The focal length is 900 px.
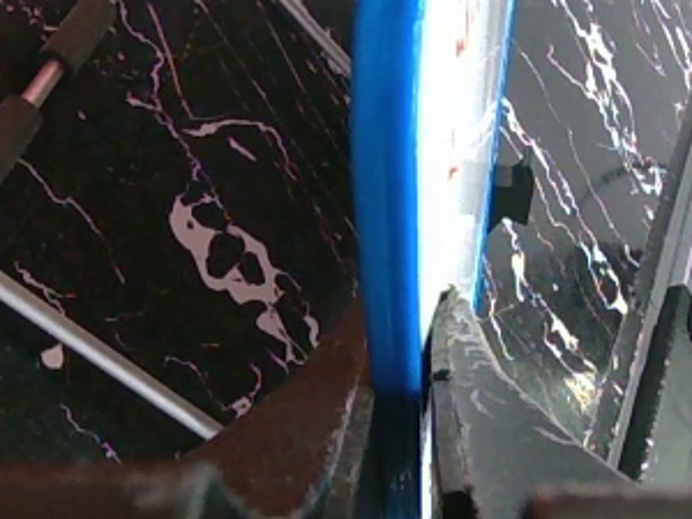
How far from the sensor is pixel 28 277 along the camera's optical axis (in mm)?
213

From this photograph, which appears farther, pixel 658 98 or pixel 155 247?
pixel 658 98

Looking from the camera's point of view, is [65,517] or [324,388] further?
[324,388]

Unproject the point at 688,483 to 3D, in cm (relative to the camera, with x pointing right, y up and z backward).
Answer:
(17.4, -11.3, -45.1)

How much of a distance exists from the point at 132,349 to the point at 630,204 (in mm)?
341

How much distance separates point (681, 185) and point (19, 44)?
437 millimetres

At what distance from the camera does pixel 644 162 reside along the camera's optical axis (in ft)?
1.722

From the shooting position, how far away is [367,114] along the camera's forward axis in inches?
3.04

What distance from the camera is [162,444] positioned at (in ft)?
0.751

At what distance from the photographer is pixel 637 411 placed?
1.413 ft

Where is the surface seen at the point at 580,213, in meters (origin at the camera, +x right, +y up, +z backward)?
(0.117, 0.023, -0.439)

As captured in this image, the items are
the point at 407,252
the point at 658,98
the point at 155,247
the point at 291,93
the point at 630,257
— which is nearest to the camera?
the point at 407,252

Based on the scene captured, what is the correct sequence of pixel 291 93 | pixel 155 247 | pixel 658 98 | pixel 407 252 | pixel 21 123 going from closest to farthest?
pixel 407 252 → pixel 21 123 → pixel 155 247 → pixel 291 93 → pixel 658 98

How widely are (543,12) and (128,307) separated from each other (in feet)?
1.047

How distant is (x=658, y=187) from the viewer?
0.532 meters

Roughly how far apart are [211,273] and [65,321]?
0.158ft

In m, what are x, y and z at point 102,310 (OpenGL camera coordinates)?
(-0.059, -0.012, -0.226)

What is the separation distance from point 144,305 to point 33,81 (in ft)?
0.203

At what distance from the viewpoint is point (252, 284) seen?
0.867 feet

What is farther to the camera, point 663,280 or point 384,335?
point 663,280

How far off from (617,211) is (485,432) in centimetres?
40.5

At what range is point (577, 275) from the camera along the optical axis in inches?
16.57

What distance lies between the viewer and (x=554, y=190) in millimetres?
426
